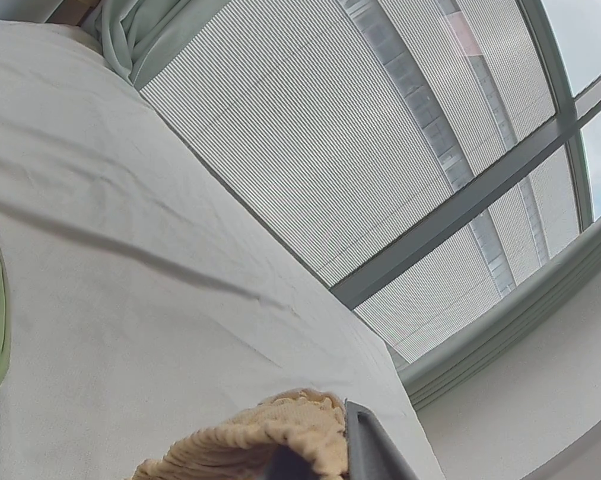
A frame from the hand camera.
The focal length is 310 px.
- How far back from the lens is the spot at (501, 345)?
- Looks like 1.71 m.
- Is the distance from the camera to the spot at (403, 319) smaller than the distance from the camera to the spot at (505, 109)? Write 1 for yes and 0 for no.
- 0
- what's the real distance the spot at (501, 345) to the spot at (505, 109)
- Looks like 1.47 m.
